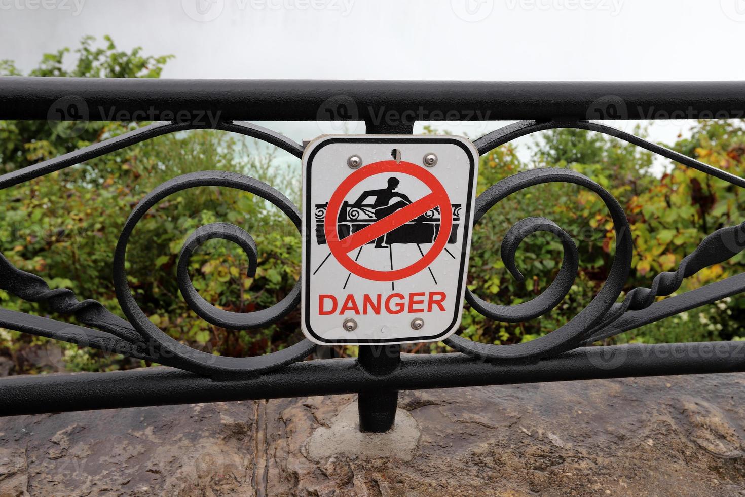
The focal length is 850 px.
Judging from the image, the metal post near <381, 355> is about 0.50 meters long.
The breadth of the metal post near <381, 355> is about 0.06 meters.
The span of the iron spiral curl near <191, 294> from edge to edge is 0.29 meters.
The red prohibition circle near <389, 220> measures 0.18 meters across.
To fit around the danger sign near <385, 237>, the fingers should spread 0.23 meters.
